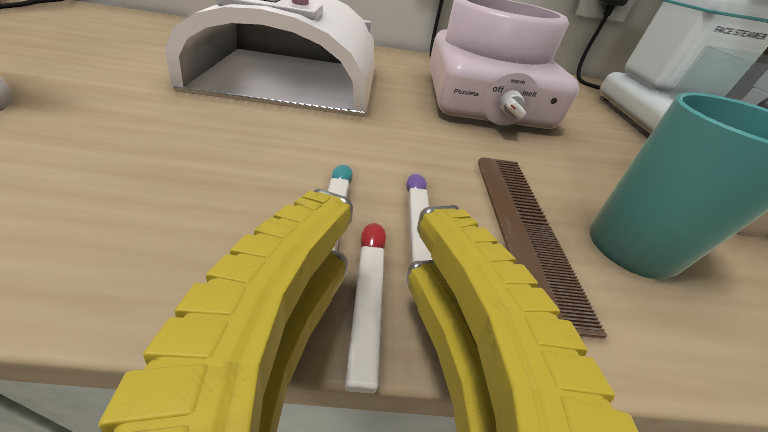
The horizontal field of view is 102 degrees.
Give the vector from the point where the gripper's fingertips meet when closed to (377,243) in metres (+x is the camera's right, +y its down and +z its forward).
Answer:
(-0.003, 0.003, 0.049)

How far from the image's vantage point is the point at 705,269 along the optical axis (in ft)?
0.738

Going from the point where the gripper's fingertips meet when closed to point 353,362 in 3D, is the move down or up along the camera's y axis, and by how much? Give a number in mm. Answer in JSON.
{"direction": "down", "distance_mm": 51}

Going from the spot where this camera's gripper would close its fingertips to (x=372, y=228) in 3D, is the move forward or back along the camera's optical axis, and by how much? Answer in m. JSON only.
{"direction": "forward", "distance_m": 0.055}

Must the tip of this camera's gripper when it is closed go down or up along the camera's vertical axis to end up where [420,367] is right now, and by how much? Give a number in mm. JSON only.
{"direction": "down", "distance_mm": 58}

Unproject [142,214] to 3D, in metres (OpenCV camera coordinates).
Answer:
(-0.151, -0.001, 0.196)

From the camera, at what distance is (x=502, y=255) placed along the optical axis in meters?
0.110

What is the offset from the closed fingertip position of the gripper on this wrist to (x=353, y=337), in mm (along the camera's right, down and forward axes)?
(-13, 43, 0)

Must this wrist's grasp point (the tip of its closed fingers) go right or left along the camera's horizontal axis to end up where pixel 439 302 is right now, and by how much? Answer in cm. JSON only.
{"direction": "right", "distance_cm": 2.4}

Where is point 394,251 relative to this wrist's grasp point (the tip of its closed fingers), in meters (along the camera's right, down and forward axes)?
(0.008, 0.009, 0.054)

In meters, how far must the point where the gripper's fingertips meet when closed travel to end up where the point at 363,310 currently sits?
0.037

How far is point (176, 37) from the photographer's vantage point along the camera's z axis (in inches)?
11.45

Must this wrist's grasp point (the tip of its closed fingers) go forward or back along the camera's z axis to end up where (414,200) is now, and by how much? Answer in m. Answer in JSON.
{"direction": "forward", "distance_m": 0.082}

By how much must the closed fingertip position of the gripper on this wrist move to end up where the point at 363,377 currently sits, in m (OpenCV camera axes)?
(-0.007, 0.055, -0.012)

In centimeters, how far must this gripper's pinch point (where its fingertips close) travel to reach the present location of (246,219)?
10.6

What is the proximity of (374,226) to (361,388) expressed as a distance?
0.096 metres

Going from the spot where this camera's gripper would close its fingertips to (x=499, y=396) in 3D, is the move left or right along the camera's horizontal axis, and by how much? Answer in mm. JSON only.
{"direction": "right", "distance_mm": 28}

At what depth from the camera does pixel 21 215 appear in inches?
7.25
